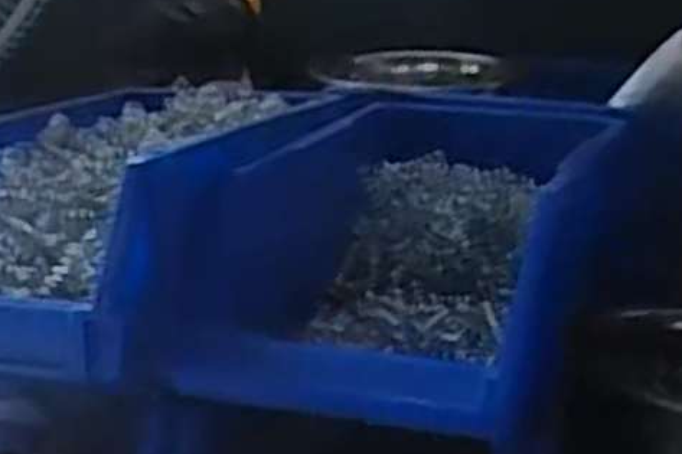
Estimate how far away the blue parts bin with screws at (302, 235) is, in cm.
73.4
